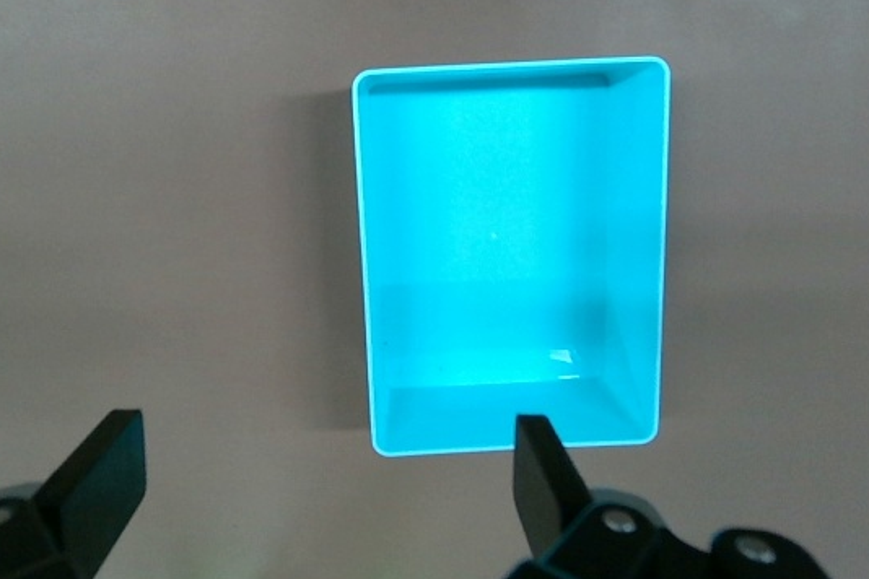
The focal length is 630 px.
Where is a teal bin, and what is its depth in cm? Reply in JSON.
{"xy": [511, 178], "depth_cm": 58.9}
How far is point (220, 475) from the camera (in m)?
0.645
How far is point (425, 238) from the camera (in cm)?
60.0
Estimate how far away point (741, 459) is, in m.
0.639
